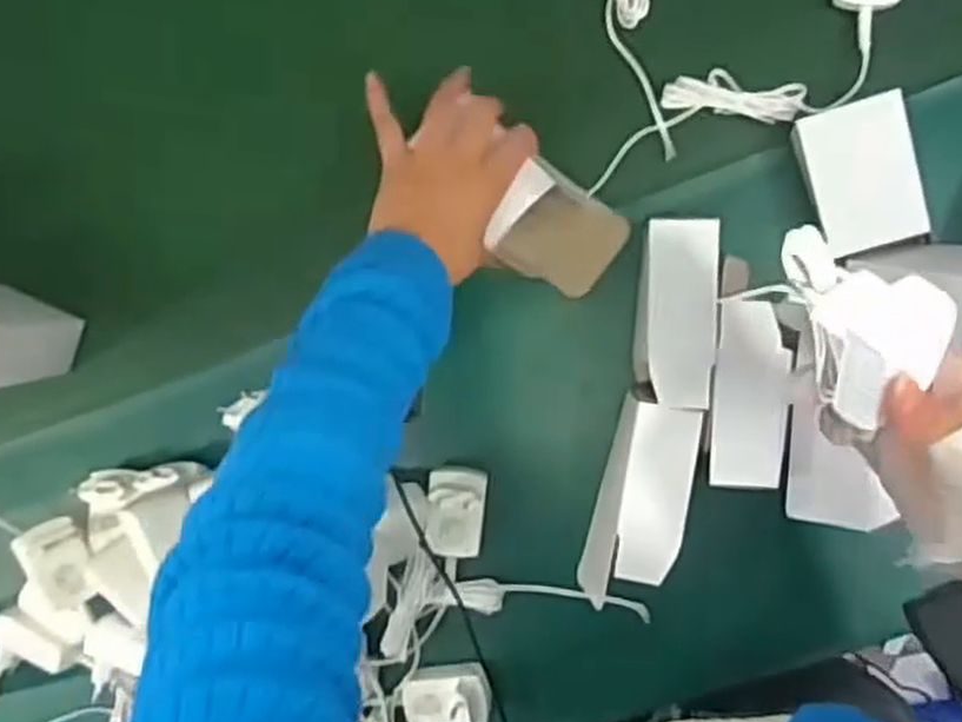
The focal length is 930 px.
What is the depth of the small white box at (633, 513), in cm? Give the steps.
Edge pixels: (651, 401), (596, 606)
Actual size ≈ 14.2 cm
Apparent size = √((651 − 596)² + (606 − 401)²) = 212 px
Distance from the camera = focal length × actual size / apparent size = 930 × 14.2 / 212 = 62.3 cm
